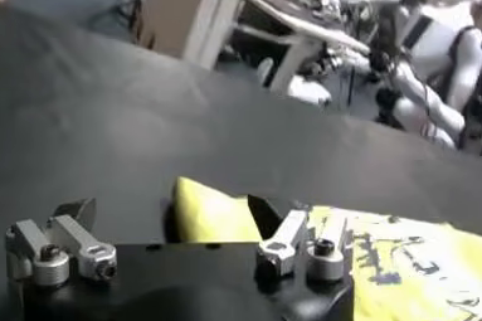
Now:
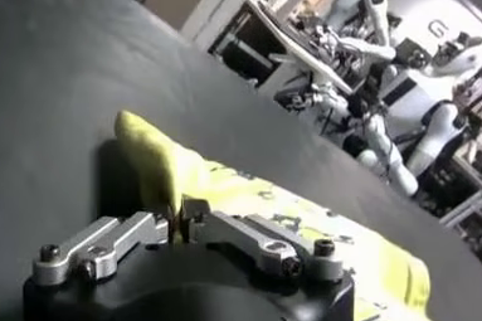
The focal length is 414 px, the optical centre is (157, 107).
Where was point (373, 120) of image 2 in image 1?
[399, 69]
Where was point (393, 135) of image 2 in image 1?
[423, 75]
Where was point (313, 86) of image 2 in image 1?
[329, 51]
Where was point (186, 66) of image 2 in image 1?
[207, 97]
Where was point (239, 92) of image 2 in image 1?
[263, 104]
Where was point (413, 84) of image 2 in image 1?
[429, 20]
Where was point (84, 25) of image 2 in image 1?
[106, 98]
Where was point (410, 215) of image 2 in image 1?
[465, 168]
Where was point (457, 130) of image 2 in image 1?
out of view
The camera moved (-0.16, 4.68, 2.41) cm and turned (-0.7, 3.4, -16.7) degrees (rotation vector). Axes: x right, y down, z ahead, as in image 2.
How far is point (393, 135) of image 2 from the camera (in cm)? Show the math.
Match in image 1: (423, 75)
Lens distortion: small
With the camera's turn undone = (423, 75) rotated by (0.7, -3.4, 16.7) degrees = (389, 143)
Shift in y = 143 - 135 = 8 px, too small to triangulate
Depth ~ 196.0 cm
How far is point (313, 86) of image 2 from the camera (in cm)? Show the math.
Match in image 1: (329, 51)
Lens distortion: small
With the camera's turn undone = (329, 51) rotated by (0.7, -3.4, 16.7) degrees = (311, 94)
Shift in y = 94 - 86 = 8 px, too small to triangulate
Depth ~ 228.3 cm
